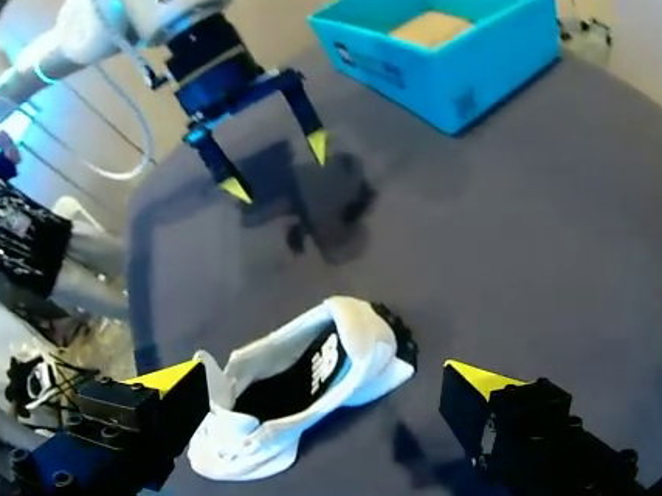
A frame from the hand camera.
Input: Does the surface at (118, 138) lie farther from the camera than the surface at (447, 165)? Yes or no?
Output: yes
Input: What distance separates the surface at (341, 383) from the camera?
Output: roughly 0.247 meters
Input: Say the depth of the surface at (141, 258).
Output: roughly 0.626 meters
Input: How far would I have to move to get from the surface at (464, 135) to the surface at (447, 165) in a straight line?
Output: roughly 0.059 meters
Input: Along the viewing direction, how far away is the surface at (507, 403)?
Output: roughly 0.070 meters
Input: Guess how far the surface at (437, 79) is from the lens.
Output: roughly 0.344 meters
